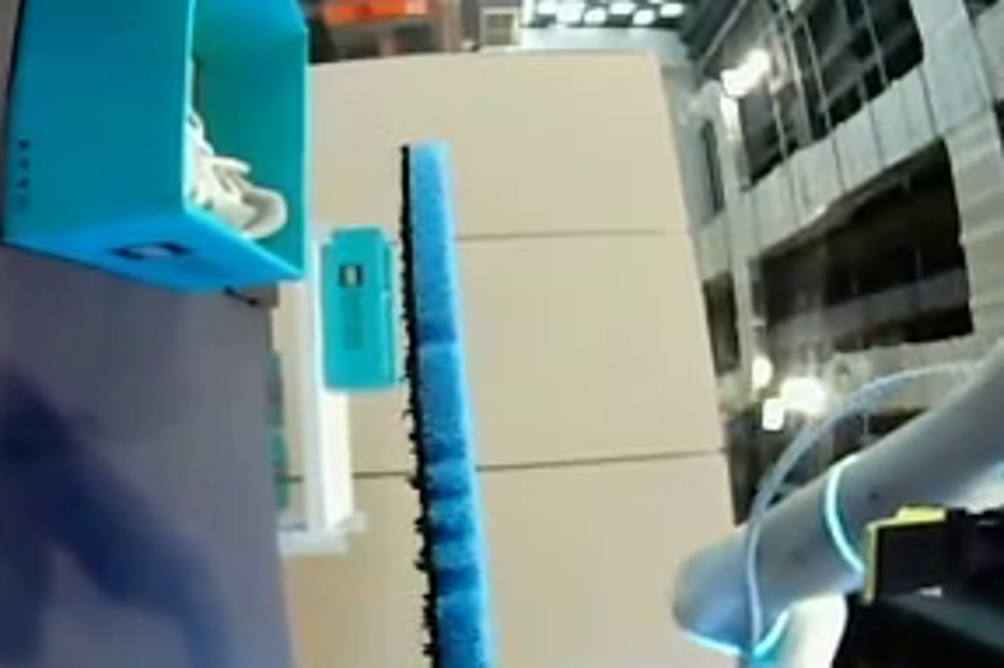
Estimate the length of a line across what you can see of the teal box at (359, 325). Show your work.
Actual span ~ 40.6 cm
Endpoints: (356, 228), (362, 389)
Span in the image = sqrt((362 - 356)**2 + (389 - 228)**2) = 161 px
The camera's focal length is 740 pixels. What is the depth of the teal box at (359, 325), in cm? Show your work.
Distance from the camera = focal length * actual span / span in the image = 740 * 40.6 / 161 = 186.6 cm
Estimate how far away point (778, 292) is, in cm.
727.1
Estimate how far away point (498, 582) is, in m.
2.28
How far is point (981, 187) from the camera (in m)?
4.23
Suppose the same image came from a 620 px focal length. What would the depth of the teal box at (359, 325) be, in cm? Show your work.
Distance from the camera = focal length * actual span / span in the image = 620 * 40.6 / 161 = 156.3 cm
